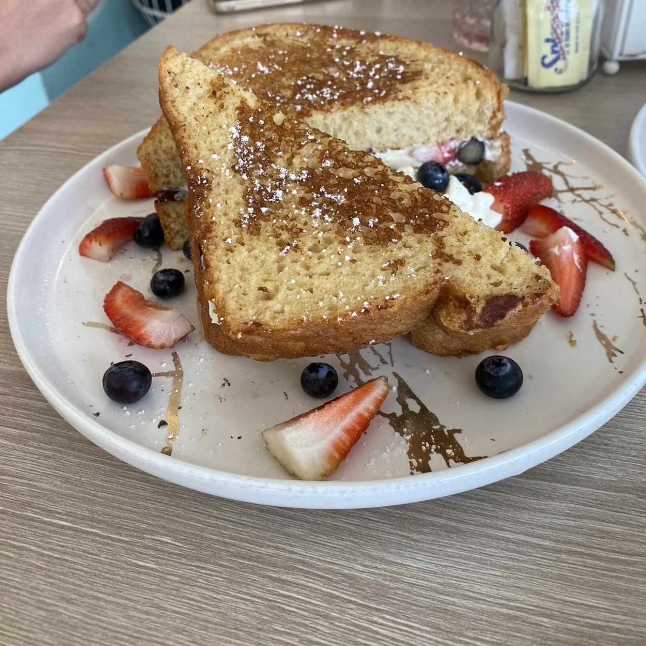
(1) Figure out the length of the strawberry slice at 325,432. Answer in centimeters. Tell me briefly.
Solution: Somewhere around 3.5 centimetres.
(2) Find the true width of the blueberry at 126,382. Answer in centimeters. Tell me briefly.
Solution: Close to 1.4 centimetres.
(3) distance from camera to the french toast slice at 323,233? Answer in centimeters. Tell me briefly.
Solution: Around 29.2 centimetres.
